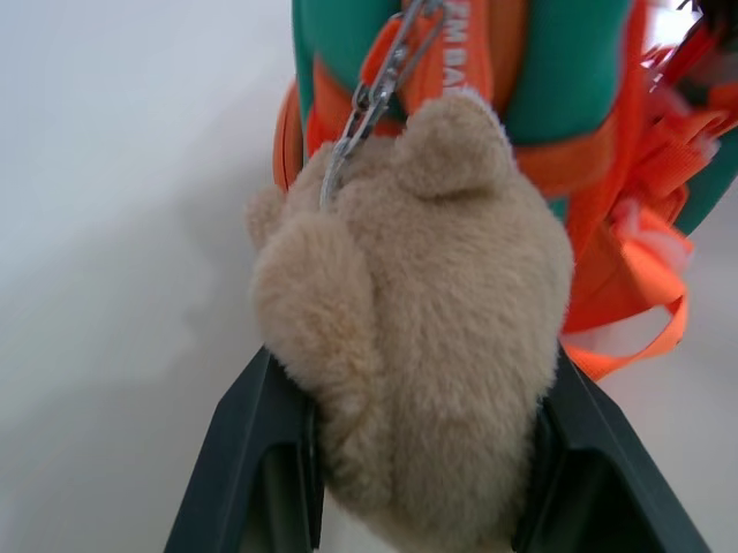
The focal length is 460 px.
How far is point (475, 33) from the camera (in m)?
0.08
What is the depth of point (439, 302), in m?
0.06
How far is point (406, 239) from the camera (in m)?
0.07
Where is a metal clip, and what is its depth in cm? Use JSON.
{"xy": [370, 103], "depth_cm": 8.2}
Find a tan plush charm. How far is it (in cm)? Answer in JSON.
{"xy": [426, 333], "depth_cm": 6.3}
